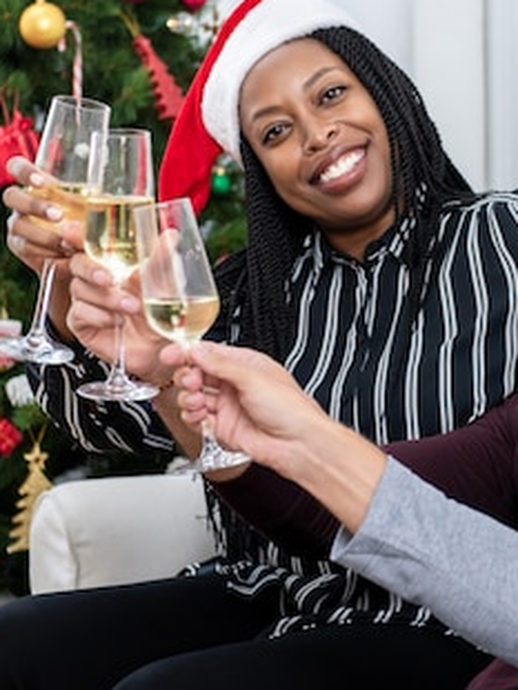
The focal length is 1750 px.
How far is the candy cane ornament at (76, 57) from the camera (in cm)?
350.0
